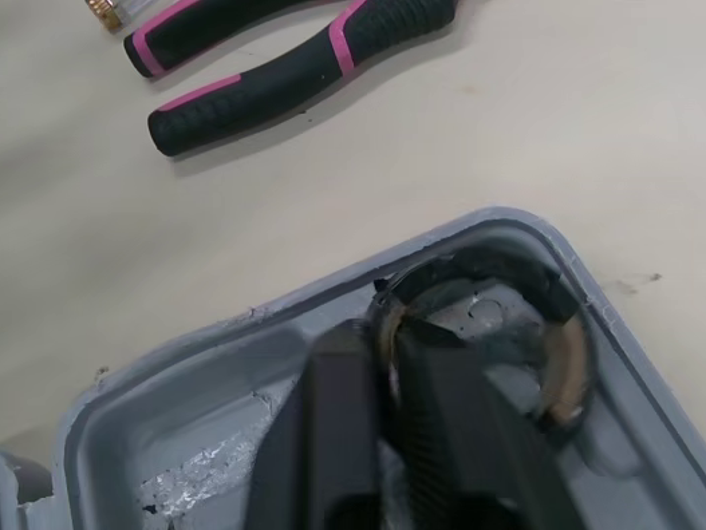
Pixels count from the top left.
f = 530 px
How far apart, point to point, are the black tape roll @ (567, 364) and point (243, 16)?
About 0.145 meters
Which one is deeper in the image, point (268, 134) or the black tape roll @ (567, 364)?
Point (268, 134)
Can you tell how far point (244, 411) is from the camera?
About 0.126 meters
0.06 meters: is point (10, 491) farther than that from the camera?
Yes
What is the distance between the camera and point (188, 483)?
About 0.121 meters
